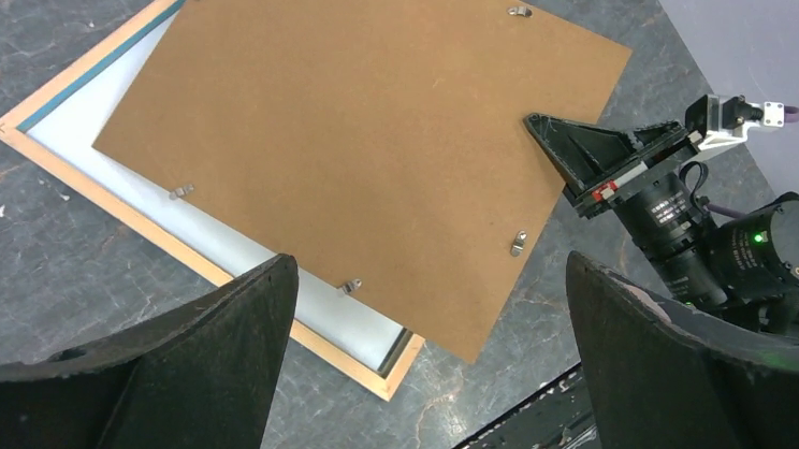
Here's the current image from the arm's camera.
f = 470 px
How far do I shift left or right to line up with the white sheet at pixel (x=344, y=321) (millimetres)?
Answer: Left: 89 millimetres
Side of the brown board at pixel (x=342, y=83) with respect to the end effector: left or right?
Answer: Left
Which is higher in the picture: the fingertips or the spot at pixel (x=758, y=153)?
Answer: The spot at pixel (x=758, y=153)
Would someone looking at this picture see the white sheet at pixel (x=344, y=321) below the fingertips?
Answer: Yes
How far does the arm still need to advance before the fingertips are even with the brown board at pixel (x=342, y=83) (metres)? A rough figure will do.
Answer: 0.27 metres
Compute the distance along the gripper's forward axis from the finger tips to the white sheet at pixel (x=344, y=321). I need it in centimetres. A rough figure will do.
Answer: 12 centimetres
